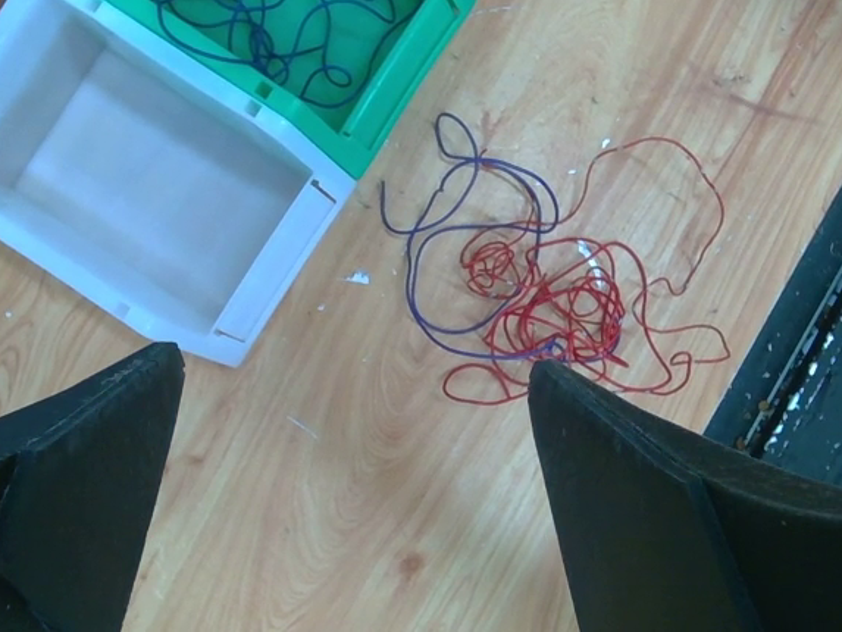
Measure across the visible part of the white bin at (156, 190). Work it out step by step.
Actual span: about 11.6 cm
Edge pixels: (61, 278), (200, 65)
Span in the image = sqrt((200 - 61)^2 + (278 - 65)^2) = 254 px
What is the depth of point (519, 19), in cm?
37.4
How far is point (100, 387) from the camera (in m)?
0.11
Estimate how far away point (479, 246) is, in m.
0.38
